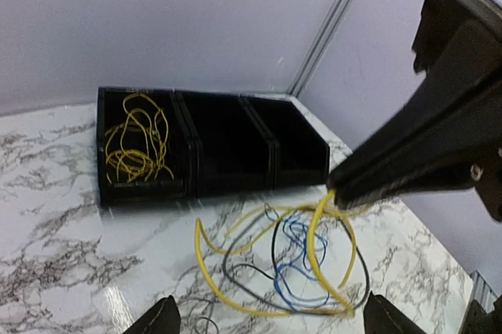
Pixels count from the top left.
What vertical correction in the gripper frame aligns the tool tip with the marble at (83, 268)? The gripper should go 4.3 inches down.
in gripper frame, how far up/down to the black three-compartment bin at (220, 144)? It's 3.0 inches down in the gripper's frame.
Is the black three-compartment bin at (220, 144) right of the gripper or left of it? For the black three-compartment bin at (220, 144), it's left.
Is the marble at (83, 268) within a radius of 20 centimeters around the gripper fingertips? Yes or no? no
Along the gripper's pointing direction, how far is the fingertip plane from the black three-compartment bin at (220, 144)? 15.5 inches or so.
